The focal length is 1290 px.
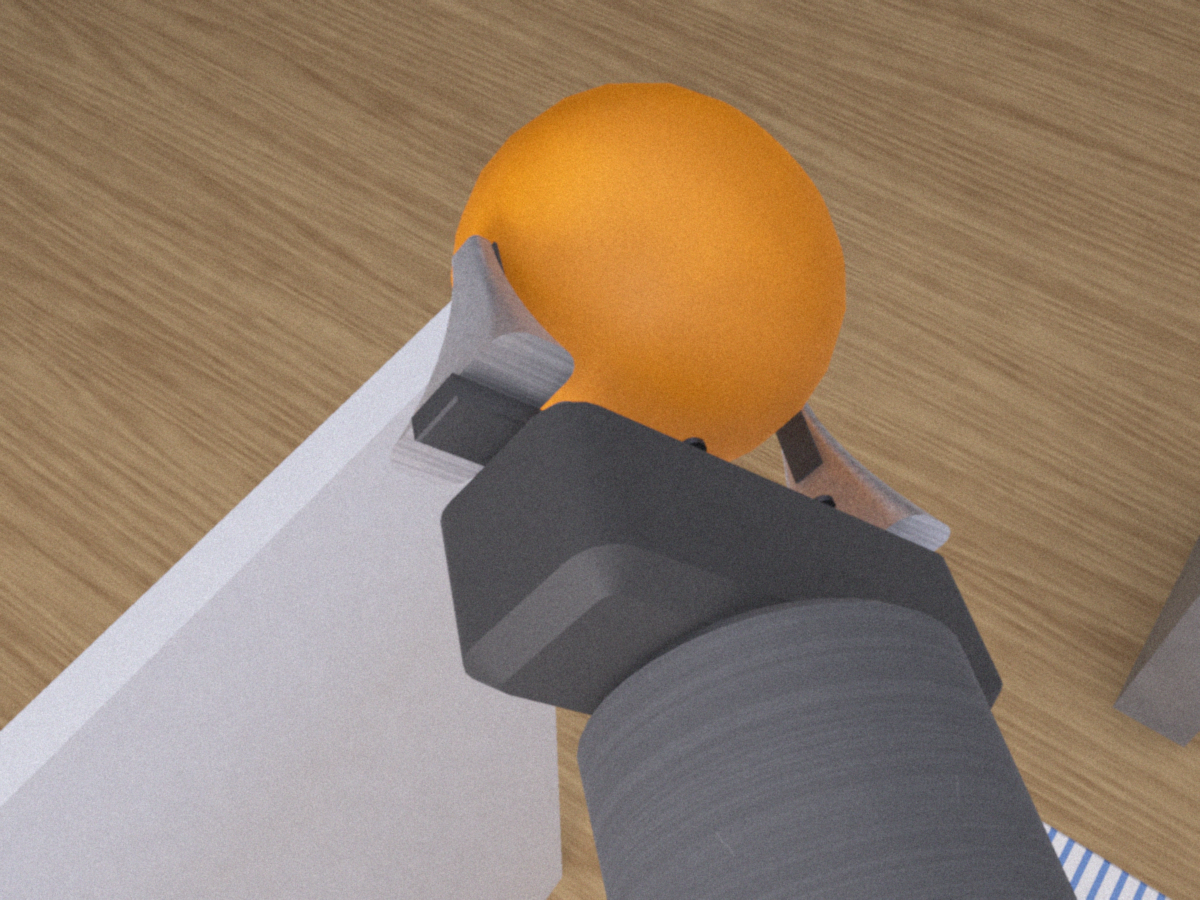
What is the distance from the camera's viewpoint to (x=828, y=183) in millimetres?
1725

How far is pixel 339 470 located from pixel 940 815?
1.144ft

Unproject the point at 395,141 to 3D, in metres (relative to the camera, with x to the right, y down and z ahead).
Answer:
(-0.279, -0.421, 1.765)

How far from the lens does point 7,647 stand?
4.294 feet

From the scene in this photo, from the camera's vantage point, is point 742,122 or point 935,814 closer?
point 935,814

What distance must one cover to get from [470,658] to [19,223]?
5.492 ft

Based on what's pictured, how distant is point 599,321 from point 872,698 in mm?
91

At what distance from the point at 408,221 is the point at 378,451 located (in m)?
1.221

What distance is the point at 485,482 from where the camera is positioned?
20.2 centimetres

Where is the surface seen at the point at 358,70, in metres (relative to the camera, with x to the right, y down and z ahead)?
(-0.346, -0.544, 1.853)

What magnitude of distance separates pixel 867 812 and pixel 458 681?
55.2cm

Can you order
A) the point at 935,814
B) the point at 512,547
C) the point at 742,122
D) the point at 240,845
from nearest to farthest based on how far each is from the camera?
the point at 935,814 < the point at 512,547 < the point at 742,122 < the point at 240,845

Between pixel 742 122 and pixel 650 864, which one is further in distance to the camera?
pixel 742 122

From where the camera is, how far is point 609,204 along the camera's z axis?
23.5 centimetres

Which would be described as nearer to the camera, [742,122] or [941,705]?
[941,705]

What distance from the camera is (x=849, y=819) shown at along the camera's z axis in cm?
16.5

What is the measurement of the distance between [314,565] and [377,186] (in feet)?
4.219

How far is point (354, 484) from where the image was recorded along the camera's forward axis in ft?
1.631

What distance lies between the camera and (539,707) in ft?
2.802

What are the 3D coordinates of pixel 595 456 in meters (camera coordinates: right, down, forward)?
(-0.001, 0.001, 0.190)

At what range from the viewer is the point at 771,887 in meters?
0.162

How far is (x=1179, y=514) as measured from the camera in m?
1.419

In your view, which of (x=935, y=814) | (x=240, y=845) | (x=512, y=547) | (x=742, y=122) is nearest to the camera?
(x=935, y=814)
